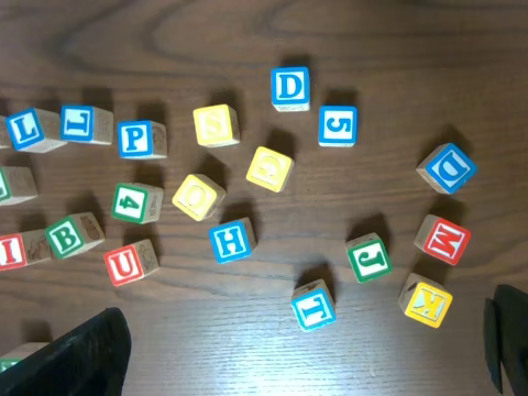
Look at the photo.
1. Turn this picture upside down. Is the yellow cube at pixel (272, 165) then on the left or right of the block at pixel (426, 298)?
Right
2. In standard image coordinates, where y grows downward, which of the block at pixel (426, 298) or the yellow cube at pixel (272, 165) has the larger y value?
The block
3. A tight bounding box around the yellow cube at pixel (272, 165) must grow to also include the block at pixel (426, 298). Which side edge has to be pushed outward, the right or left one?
Right
